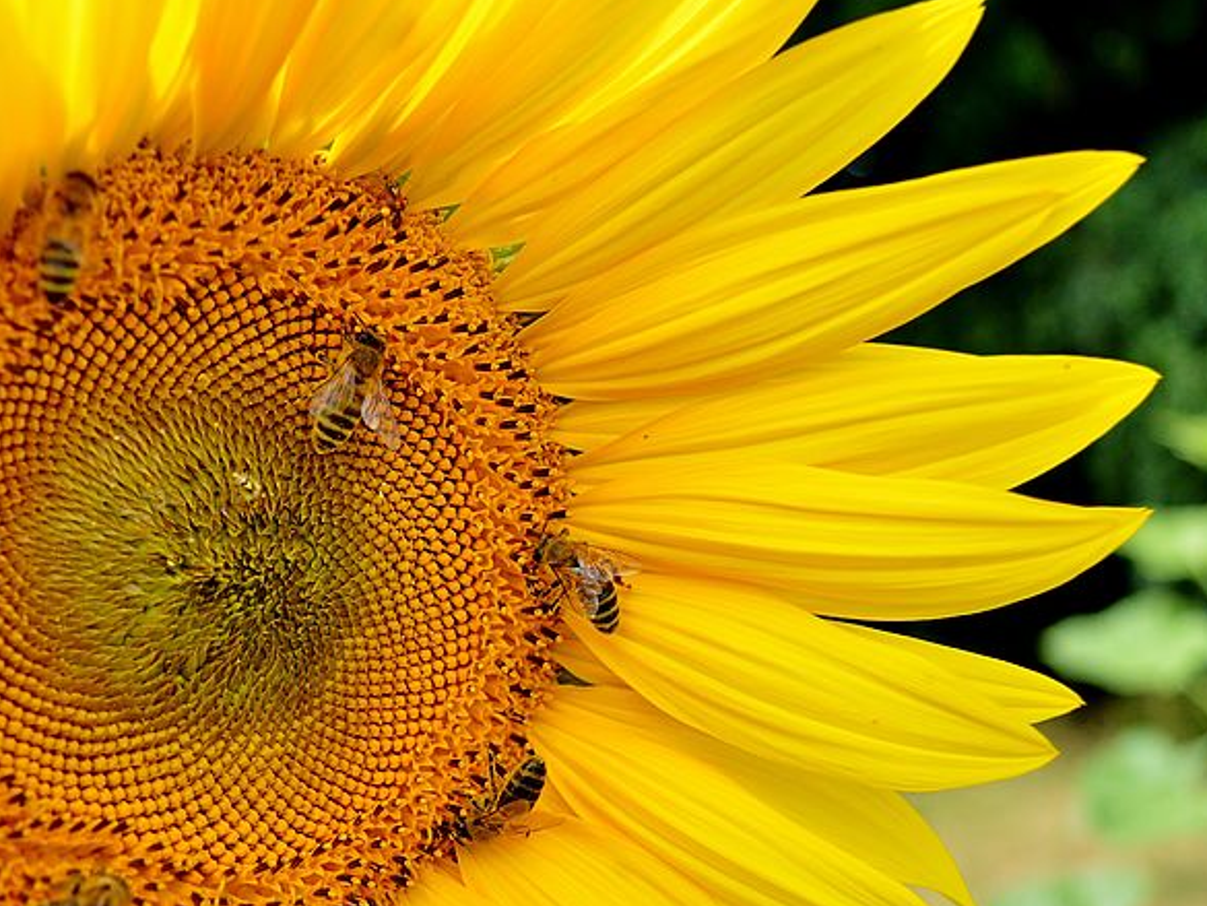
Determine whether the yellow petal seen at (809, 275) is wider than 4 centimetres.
nope
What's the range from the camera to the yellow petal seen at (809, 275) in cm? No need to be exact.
about 29 centimetres
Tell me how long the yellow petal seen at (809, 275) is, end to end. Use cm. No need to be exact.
about 7 centimetres
